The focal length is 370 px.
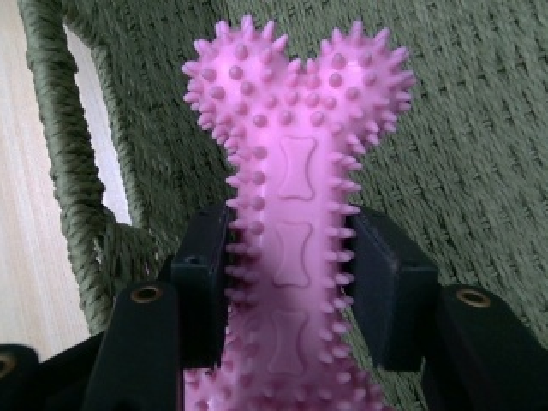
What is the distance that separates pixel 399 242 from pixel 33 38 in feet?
0.373

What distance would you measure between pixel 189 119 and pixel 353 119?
0.519ft

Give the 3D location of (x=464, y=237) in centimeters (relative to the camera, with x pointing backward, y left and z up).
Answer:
(-20.1, -9.9, -1.7)

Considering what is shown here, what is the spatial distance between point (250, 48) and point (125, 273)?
2.68 inches

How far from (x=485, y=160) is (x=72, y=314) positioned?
25.0cm

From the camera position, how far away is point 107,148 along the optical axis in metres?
0.227

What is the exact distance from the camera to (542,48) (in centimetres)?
20.9

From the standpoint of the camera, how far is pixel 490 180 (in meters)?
0.203

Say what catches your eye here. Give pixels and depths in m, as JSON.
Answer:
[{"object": "toy", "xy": [297, 197], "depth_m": 0.076}]

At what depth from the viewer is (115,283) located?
9.0 centimetres

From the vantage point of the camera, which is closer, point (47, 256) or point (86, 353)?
point (86, 353)

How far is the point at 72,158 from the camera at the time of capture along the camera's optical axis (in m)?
0.100

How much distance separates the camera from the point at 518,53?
210 millimetres

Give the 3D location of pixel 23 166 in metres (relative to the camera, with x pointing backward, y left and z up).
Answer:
(-0.228, 0.162, 0.025)

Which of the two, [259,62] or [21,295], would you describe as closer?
[259,62]

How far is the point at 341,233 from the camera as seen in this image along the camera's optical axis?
7.7 centimetres

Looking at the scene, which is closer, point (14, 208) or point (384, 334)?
point (384, 334)

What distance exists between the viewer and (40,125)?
0.231 metres
